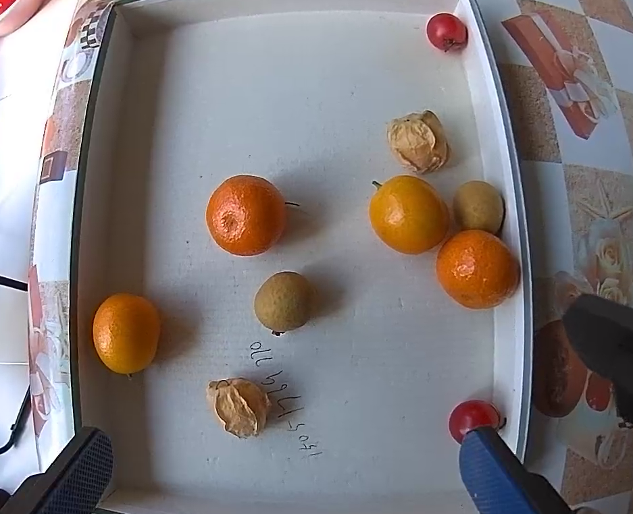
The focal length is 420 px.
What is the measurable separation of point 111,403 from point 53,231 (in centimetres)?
10.7

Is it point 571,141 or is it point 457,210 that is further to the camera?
point 571,141

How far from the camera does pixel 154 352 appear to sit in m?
0.180

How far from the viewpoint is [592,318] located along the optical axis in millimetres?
71

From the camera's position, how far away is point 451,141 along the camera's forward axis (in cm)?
21.1

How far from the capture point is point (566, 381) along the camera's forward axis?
191 mm

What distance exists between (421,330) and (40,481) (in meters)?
0.171

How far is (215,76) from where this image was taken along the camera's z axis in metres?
0.220

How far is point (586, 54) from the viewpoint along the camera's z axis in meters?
0.222

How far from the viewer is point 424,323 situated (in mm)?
195

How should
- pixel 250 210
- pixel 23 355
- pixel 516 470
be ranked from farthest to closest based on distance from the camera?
pixel 23 355 → pixel 250 210 → pixel 516 470

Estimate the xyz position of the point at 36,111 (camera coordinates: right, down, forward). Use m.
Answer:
(-0.713, -0.411, 0.859)

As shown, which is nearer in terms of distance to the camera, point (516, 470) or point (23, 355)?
point (516, 470)

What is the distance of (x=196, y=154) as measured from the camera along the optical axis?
8.32 inches

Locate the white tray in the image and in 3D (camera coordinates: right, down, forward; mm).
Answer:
[512, 177], at (91, -39, 177)

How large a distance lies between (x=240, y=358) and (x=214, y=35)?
19.2 cm

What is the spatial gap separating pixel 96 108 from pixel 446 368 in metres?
0.226

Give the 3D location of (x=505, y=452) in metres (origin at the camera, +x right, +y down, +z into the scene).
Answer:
(0.047, 0.045, 0.084)
